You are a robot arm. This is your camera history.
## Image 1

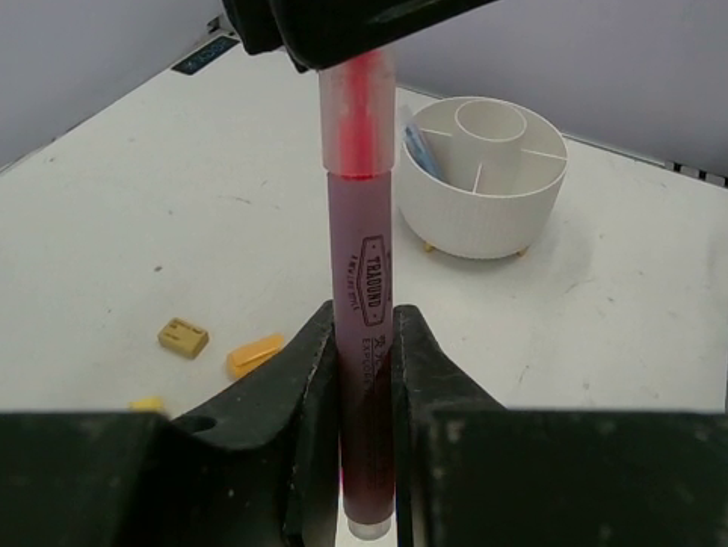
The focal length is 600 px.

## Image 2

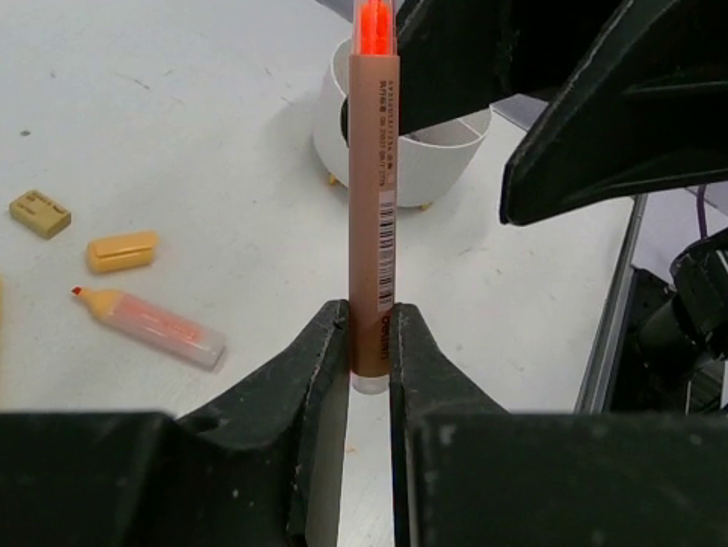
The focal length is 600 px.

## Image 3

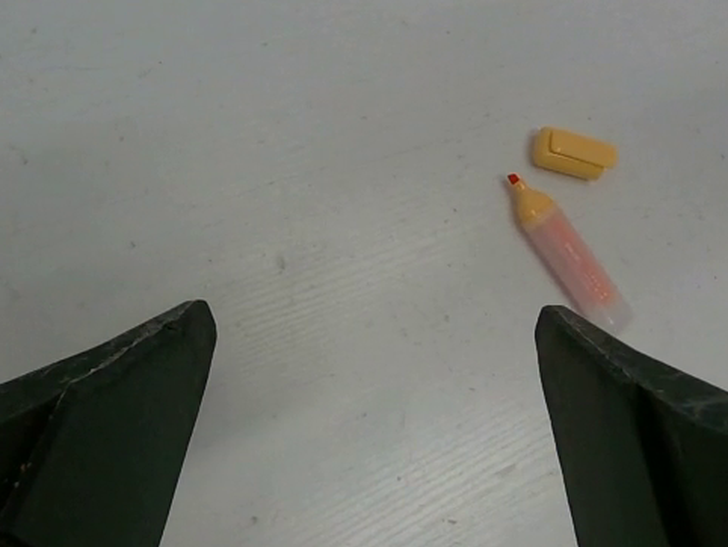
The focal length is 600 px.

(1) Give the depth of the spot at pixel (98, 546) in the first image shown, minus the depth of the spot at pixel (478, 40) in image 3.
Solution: -31.0cm
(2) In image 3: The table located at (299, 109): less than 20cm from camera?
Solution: No
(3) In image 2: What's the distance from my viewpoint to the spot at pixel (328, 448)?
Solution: 10.0cm
